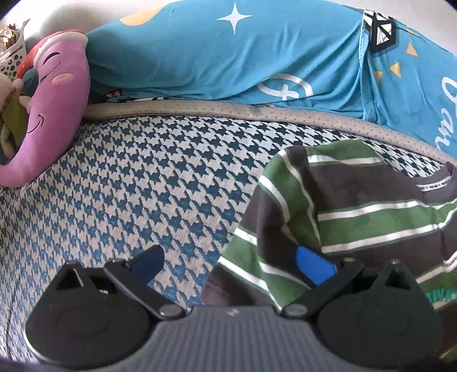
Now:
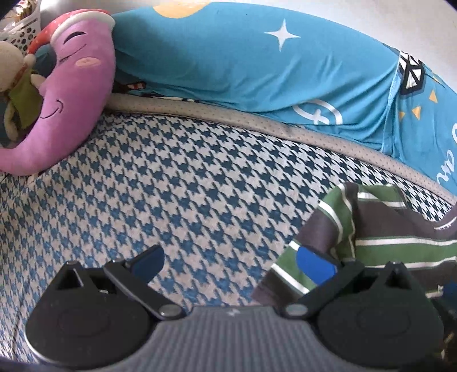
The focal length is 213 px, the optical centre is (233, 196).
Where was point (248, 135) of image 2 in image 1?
[214, 121]
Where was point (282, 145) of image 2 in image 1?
[248, 126]
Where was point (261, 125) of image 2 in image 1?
[226, 110]
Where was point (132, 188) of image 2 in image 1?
[103, 185]
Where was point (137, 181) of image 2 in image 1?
[107, 179]
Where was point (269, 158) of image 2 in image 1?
[233, 139]
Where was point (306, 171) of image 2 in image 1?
[273, 147]
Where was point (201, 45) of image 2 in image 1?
[162, 45]
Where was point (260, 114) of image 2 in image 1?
[225, 100]
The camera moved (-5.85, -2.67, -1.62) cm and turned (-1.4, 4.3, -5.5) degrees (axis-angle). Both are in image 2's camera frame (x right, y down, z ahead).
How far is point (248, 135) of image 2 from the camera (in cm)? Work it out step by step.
Same point in image 1: (214, 121)
Lens distortion: small
Without the rotation = (214, 121) rotated by (1.4, -4.3, 5.5) degrees = (205, 112)
Parallax in x = 205 − 248 = -43 px
Pixels from centre = 205 − 233 = -28 px
Depth = (focal length × move right − pixels from centre × move ahead) / parallax = (213 × (-5.85) − (-28) × (-1.62)) / (-43) = (-1246.05 − 45.36) / (-43) = -1291.41 / (-43) = 30.0 cm
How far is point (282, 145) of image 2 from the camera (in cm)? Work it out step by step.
Same point in image 1: (248, 126)
Lens distortion: small
Without the rotation = (248, 126) rotated by (1.4, -4.3, 5.5) degrees = (239, 121)
Parallax in x = 239 − 282 = -43 px
Pixels from centre = 239 − 233 = 6 px
Depth = (focal length × move right − pixels from centre × move ahead) / parallax = (213 × (-5.85) − 6 × (-1.62)) / (-43) = (-1246.05 − (-9.72)) / (-43) = -1236.33 / (-43) = 28.8 cm
